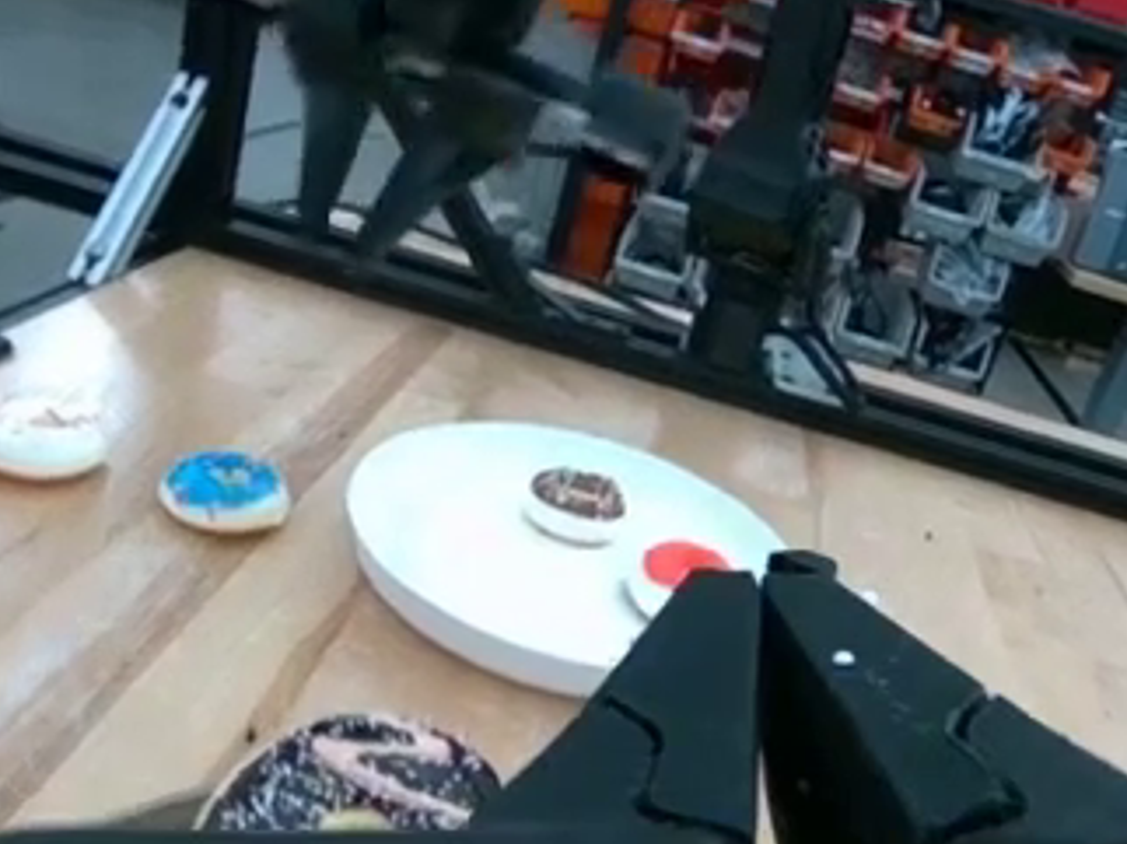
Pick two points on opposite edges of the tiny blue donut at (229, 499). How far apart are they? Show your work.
Real size ≈ 4.7 cm
Edges: (162, 492), (288, 492)
Apparent size = 288 − 162 = 126 px
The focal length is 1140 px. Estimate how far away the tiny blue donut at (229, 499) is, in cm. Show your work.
Depth = focal length × real size ÷ apparent size = 1140 × 4.7 ÷ 126 = 42.5 cm
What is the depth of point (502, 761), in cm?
36.0
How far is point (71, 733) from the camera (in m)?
0.32
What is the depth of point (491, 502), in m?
0.49
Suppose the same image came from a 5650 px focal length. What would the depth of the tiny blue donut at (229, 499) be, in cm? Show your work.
Depth = focal length × real size ÷ apparent size = 5650 × 4.7 ÷ 126 = 210.8 cm
